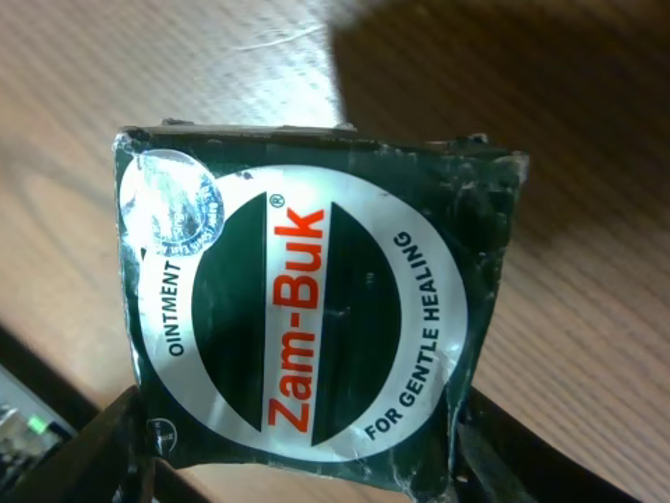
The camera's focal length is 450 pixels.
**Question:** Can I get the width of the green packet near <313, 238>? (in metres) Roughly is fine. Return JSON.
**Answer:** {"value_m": 0.06}

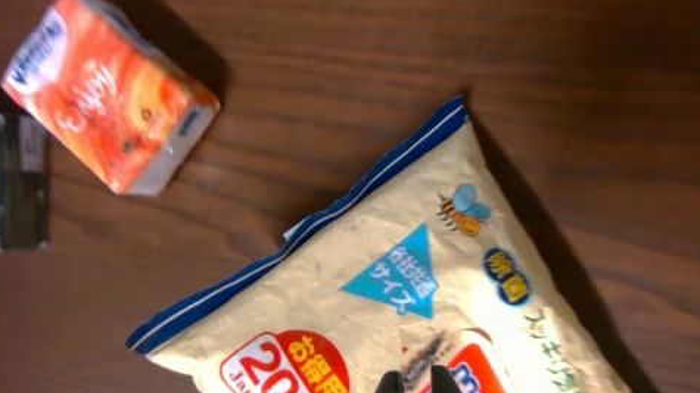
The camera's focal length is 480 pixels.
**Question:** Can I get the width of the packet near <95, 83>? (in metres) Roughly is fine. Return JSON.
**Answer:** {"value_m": 0.05}

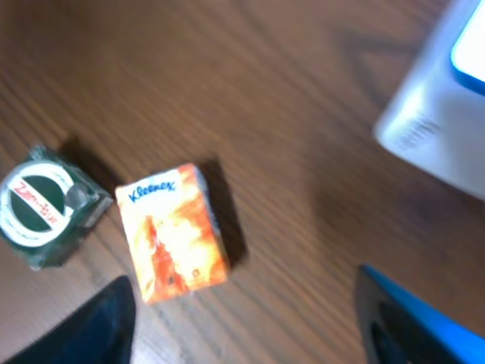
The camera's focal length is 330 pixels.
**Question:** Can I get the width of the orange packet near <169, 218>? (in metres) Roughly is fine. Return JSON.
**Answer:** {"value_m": 0.05}

